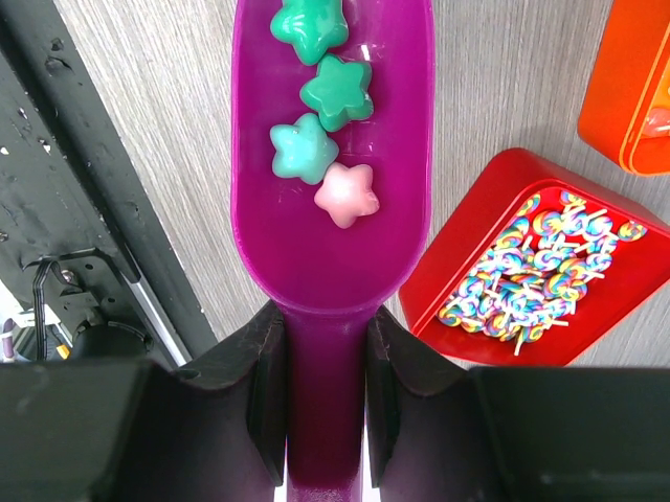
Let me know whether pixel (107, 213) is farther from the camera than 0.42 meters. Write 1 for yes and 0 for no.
0
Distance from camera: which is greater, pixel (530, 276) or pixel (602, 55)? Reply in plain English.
Pixel (530, 276), it's more distant.
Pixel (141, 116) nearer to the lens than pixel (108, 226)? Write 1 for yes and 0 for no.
1
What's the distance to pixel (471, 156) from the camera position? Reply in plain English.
I'd say 0.322 meters.
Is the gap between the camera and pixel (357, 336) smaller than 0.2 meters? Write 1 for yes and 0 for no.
1
